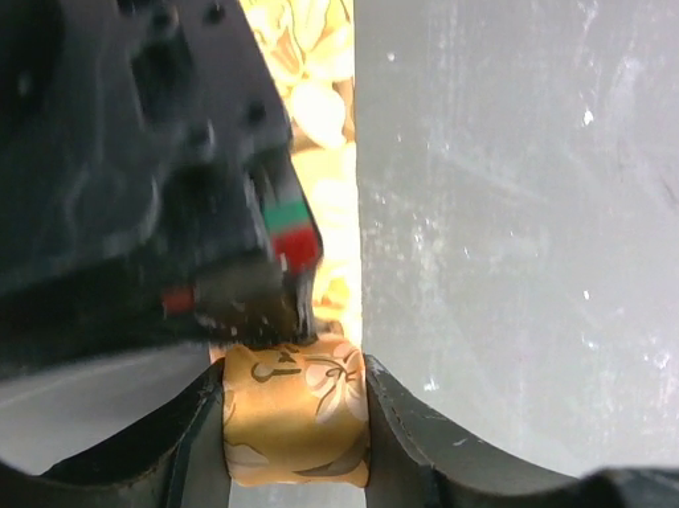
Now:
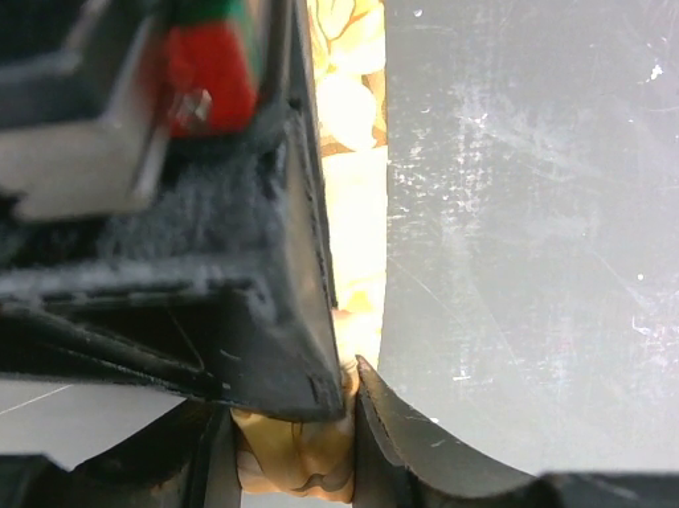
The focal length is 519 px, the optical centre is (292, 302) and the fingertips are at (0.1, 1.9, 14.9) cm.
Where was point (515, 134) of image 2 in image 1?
[474, 163]
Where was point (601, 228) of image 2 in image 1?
[551, 249]
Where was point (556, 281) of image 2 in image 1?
[514, 296]
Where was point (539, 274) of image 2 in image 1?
[498, 289]
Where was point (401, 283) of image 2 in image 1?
[376, 293]
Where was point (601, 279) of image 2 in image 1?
[553, 296]
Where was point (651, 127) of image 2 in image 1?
[587, 164]
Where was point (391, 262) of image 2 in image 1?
[366, 273]
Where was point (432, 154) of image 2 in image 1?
[403, 176]
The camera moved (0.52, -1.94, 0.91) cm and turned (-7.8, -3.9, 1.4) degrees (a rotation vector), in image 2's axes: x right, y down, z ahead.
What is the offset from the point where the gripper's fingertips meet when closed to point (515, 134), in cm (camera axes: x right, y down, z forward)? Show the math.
Same point in image 1: (474, 163)
Lens distortion: small
Without the rotation = (474, 163) rotated by (7.8, 3.9, -1.4) degrees = (520, 73)
Parallax in y = 73 - 134 = -61 px
Pixels from centre = 73 - 302 = -229 px
Depth = (focal length · move down - pixels from centre · move ahead) / parallax = (519 · (-1.94) - (-229) · 0.91) / (-61) = (-1006.86 - (-208.39)) / (-61) = -798.47 / (-61) = 13.1 cm
Right of the camera = (x - centre x) · depth / focal length = (515 - 292) · 13.1 / 519 = 5.6 cm
Down from the camera = (y - centre y) · depth / focal length = (134 - 302) · 13.1 / 519 = -4.2 cm
From the fingertips = (right, down, depth) - fingertips = (5.6, -4.2, 13.1) - (0.1, 1.9, 14.9) = (5.5, -6.1, -1.8) cm
Between the fingers? no
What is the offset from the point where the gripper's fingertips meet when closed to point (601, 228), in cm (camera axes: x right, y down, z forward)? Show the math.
Same point in image 1: (551, 249)
Lens distortion: small
Without the rotation = (551, 249) rotated by (7.8, 3.9, -1.4) degrees = (602, 165)
Parallax in y = 165 - 228 = -63 px
Pixels from centre = 165 - 302 = -137 px
Depth = (focal length · move down - pixels from centre · move ahead) / parallax = (519 · (-1.94) - (-137) · 0.91) / (-63) = (-1006.86 - (-124.67)) / (-63) = -882.19 / (-63) = 14.0 cm
Right of the camera = (x - centre x) · depth / focal length = (601 - 292) · 14.0 / 519 = 8.3 cm
Down from the camera = (y - centre y) · depth / focal length = (228 - 302) · 14.0 / 519 = -2.0 cm
From the fingertips = (right, down, depth) - fingertips = (8.3, -2.0, 14.0) - (0.1, 1.9, 14.9) = (8.2, -3.9, -0.9) cm
Between the fingers? no
